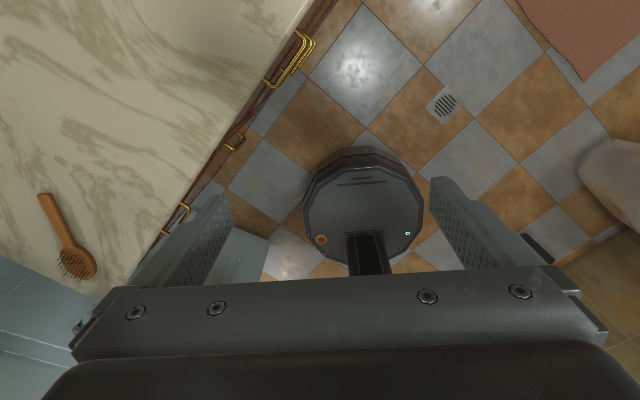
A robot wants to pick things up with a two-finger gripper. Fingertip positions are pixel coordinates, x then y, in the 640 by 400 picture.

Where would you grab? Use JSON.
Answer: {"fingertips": [[52, 233], [80, 230]]}

